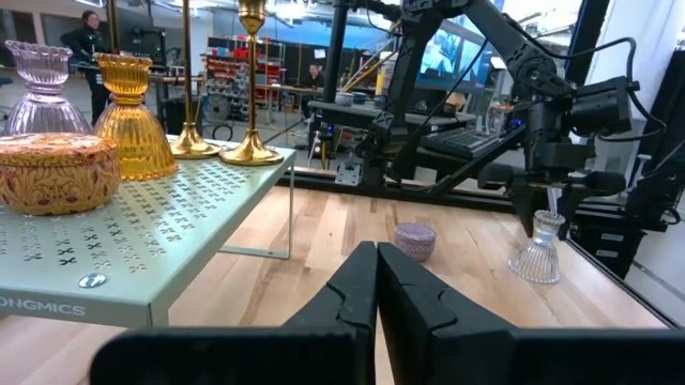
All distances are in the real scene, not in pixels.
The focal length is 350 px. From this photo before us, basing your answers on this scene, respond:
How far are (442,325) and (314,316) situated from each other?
0.88 inches

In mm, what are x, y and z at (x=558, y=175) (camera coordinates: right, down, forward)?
(288, -27, 467)

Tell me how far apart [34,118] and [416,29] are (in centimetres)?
55.7

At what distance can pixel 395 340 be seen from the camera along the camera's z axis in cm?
8.1

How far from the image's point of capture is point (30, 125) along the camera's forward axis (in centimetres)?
28.0

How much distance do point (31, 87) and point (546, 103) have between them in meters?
0.569

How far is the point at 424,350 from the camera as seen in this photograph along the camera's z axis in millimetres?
62

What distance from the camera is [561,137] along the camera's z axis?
0.471 meters

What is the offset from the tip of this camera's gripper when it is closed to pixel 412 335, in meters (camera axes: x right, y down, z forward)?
(0.003, 0.009, -0.041)

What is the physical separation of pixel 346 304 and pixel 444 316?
1.8 cm

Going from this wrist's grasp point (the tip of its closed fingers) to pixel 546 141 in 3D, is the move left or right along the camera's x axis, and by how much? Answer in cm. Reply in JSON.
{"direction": "right", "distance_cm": 26.1}

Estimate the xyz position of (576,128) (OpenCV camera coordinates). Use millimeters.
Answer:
(310, -90, 462)

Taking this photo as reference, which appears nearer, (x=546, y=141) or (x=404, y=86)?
(x=546, y=141)

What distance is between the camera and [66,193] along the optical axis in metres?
0.216

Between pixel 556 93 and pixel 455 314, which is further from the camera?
pixel 556 93

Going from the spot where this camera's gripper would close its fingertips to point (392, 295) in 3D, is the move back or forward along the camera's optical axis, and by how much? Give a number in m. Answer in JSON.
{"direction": "back", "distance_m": 0.027}

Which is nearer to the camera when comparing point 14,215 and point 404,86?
point 14,215

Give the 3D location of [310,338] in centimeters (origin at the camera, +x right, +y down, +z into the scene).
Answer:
(-0.4, 1.5, 3.5)

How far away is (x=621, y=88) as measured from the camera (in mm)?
416

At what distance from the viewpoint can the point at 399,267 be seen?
85 mm

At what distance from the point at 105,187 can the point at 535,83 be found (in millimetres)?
509

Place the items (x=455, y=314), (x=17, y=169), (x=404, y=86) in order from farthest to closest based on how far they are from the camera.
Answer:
(x=404, y=86)
(x=17, y=169)
(x=455, y=314)

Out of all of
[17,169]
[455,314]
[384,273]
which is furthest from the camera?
[17,169]

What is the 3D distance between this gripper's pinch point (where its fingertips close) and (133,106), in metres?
0.304

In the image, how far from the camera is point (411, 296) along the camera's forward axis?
70 mm

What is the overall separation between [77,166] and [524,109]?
524 mm

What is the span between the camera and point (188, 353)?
35mm
